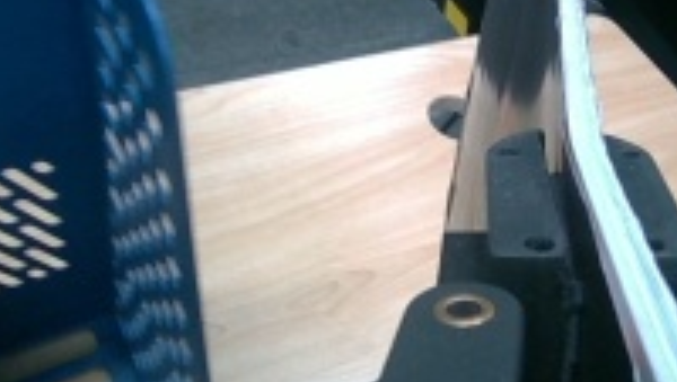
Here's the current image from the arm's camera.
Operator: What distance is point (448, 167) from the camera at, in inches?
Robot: That's 22.0 in.
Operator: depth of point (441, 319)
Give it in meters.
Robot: I'd say 0.071 m.
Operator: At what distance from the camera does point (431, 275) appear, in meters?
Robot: Looks like 0.497 m.
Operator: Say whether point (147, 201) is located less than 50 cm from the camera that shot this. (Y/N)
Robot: Y
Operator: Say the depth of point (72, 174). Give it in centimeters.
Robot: Around 34.7 cm.
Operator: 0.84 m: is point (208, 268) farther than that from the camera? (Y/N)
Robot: N
